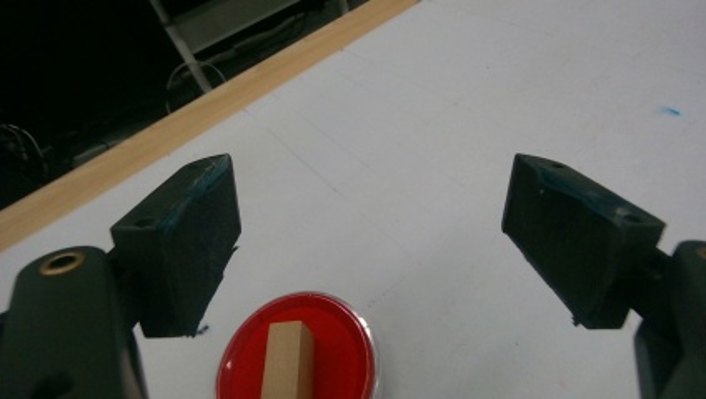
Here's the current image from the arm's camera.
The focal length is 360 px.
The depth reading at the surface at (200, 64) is 147.3 centimetres.
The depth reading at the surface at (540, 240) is 9.1 centimetres.
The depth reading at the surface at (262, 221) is 25.0 centimetres.
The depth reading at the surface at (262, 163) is 28.8 centimetres.
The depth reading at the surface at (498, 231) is 20.7 centimetres.
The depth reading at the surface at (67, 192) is 35.3 centimetres.
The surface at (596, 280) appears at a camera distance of 7.5 centimetres.
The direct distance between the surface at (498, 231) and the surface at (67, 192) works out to 39.4 centimetres.
